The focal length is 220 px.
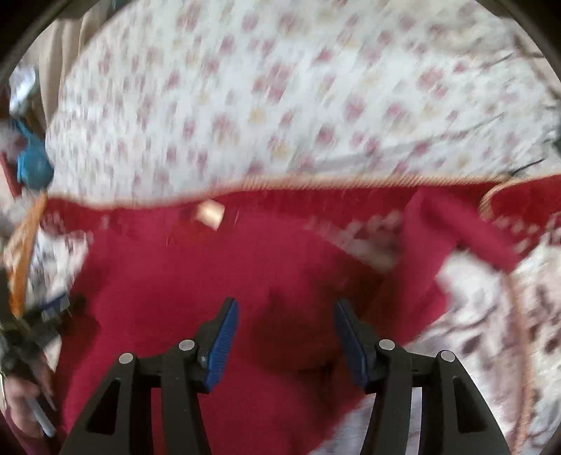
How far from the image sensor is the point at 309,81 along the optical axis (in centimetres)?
24.1

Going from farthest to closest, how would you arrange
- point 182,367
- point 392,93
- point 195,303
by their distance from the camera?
point 392,93
point 195,303
point 182,367

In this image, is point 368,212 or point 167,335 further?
point 368,212

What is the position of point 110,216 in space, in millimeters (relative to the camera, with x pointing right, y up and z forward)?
(-386, 72, 367)

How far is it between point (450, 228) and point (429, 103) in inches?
7.72

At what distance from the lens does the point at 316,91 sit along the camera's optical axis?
0.244m

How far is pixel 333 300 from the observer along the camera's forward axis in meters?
0.170

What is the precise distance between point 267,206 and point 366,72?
25.9 cm

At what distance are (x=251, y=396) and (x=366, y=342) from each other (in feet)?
0.348

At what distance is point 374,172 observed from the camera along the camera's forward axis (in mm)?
278

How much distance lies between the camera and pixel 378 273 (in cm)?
18.4

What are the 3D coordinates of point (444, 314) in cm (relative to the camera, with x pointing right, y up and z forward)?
(14.7, -6.1, 15.0)

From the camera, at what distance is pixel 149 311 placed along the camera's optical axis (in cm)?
19.1

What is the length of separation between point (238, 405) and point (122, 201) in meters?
0.488

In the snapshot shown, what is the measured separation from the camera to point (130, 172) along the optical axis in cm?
34.6

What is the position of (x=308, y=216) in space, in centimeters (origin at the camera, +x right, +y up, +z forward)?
(3.2, 4.0, 27.1)

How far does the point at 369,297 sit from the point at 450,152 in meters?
0.267

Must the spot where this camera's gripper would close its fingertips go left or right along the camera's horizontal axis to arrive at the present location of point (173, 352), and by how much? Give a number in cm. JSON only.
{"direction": "left", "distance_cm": 4.3}

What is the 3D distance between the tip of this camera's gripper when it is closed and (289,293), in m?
0.050

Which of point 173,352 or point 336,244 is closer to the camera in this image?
point 173,352

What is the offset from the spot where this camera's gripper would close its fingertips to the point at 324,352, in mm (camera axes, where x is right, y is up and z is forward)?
(29, -40, 14)

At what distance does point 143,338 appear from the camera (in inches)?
6.79

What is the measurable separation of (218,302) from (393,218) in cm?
22.2

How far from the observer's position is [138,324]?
0.599 feet

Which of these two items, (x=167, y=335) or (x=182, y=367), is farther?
(x=167, y=335)

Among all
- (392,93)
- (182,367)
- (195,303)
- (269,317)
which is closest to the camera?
(182,367)

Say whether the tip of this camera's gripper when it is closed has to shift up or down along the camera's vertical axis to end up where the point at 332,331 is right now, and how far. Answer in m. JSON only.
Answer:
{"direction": "down", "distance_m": 0.027}
